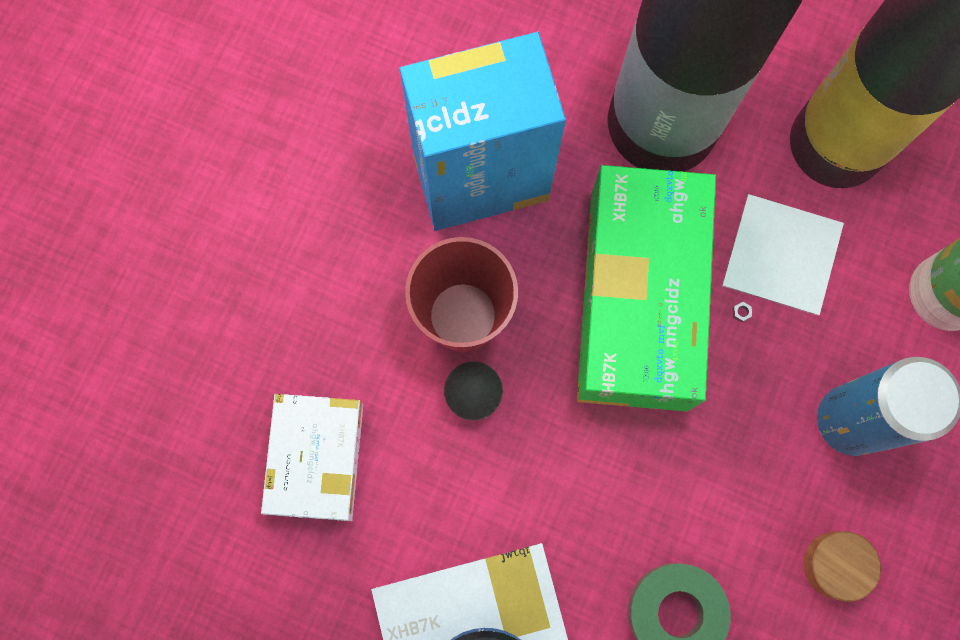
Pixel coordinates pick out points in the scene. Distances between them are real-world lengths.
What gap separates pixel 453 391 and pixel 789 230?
0.947ft

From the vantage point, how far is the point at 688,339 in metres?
0.760

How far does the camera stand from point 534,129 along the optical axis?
68.6 centimetres

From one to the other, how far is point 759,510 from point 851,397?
4.60 inches

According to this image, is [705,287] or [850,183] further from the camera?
[850,183]

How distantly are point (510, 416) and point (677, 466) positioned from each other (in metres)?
0.128

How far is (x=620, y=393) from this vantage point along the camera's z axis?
0.755 metres

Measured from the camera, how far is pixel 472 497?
2.642 feet

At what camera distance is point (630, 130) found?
0.806 m

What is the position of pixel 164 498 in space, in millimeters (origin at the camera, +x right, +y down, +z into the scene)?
(-230, 130, 804)

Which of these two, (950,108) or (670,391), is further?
(950,108)

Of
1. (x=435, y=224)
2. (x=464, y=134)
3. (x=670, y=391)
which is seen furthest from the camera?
(x=435, y=224)

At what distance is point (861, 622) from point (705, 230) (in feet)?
0.994

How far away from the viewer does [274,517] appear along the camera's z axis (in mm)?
802

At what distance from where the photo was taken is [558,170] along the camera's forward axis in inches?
33.65

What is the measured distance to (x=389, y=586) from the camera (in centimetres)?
78.2

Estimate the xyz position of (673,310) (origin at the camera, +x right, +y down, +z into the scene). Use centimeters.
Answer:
(13.4, -0.7, 76.4)

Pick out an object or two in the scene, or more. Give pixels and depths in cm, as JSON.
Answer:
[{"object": "cup", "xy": [461, 293], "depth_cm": 83.1}, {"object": "box", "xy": [484, 129], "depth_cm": 68.3}]
